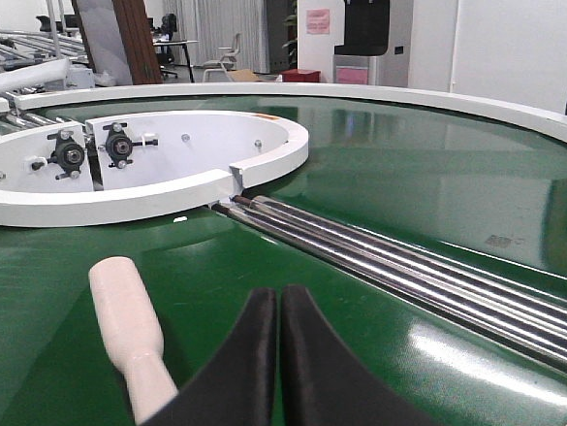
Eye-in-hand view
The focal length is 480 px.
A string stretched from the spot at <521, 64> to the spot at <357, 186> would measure 276.8 centimeters.
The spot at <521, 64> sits 298.7 centimeters from the camera.
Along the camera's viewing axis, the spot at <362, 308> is 43.6 centimeters out.
